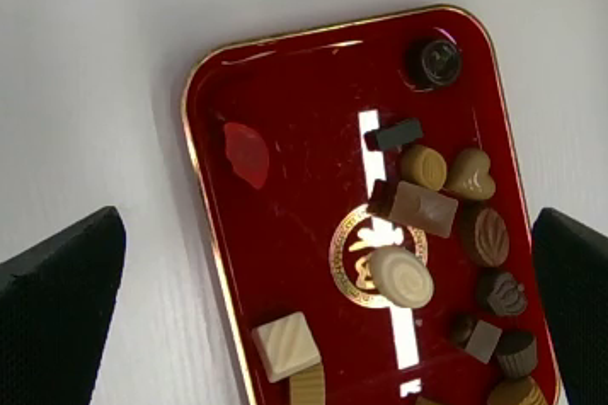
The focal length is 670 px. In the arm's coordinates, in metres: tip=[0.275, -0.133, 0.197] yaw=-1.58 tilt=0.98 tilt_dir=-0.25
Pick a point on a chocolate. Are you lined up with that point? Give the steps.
Chocolate: pixel (516, 353)
Spot straight below the gripper: (208, 208)
Error right in the image ≈ 0.165 m
Error up in the image ≈ -0.079 m
Image right, in the arm's axes = (cos(yaw), sin(yaw)) = (cos(-1.58), sin(-1.58)) = (-0.009, -1.000)
Image up, in the arm's axes = (-sin(yaw), cos(yaw)) = (1.000, -0.009)
Move = error right × image right + error up × image up = 0.165 × (-0.009, -1.000) + (-0.079) × (1.000, -0.009) = (-0.080, -0.164) m
Target = tip + move = (0.275, -0.133) + (-0.080, -0.164) = (0.195, -0.297) m
Distance to move = √((-0.080)² + (-0.164)²) = 0.182 m
Lined up (within 0.02 m)? 0.182 ≥ 0.02, so no
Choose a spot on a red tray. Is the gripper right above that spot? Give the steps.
Red tray: pixel (309, 89)
Spot straight below the gripper: (208, 208)
Error right in the image ≈ 0.051 m
Error up in the image ≈ 0.058 m
Image right, in the arm's axes = (cos(yaw), sin(yaw)) = (cos(-1.58), sin(-1.58)) = (-0.009, -1.000)
Image up, in the arm's axes = (-sin(yaw), cos(yaw)) = (1.000, -0.009)
Move = error right × image right + error up × image up = 0.051 × (-0.009, -1.000) + 0.058 × (1.000, -0.009) = (0.058, -0.052) m
Target = tip + move = (0.275, -0.133) + (0.058, -0.052) = (0.333, -0.185) m
Distance to move = √(0.058² + (-0.052)²) = 0.078 m
Lined up (within 0.02 m)? 0.078 ≥ 0.02, so no
